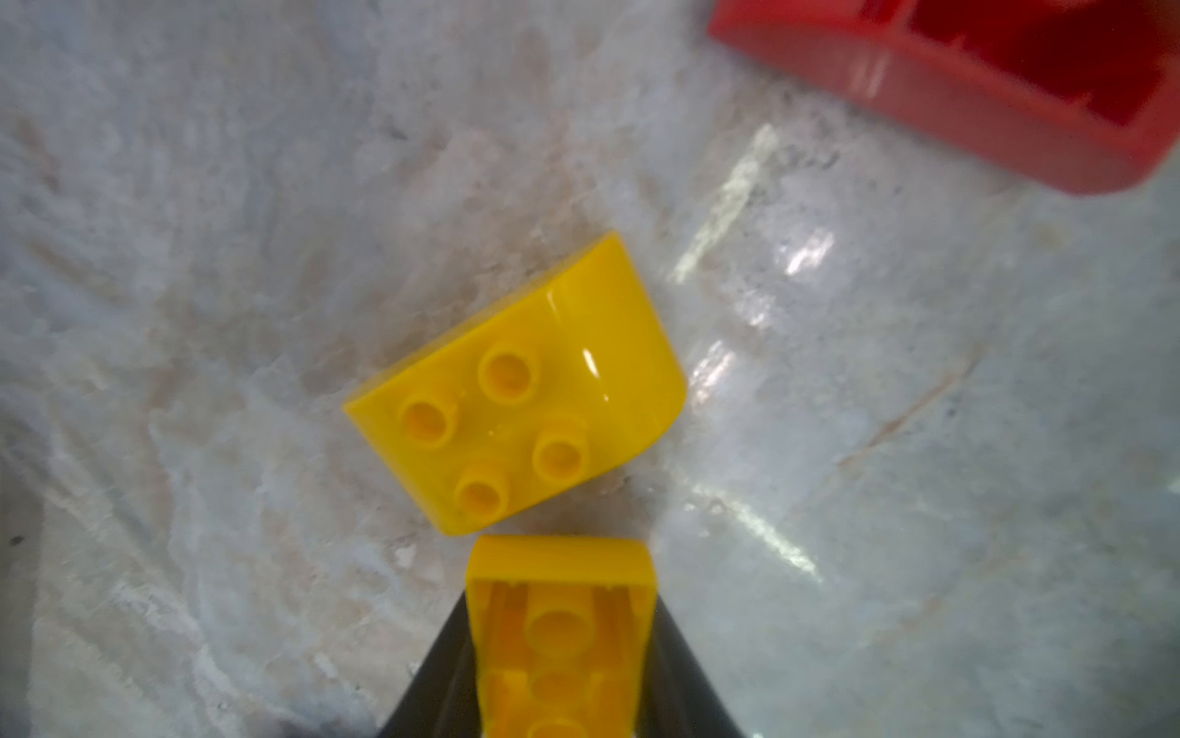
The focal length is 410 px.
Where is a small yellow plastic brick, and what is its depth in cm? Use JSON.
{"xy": [550, 388], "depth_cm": 6.6}
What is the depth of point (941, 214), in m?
0.072
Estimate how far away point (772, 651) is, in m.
0.113
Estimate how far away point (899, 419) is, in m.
0.086
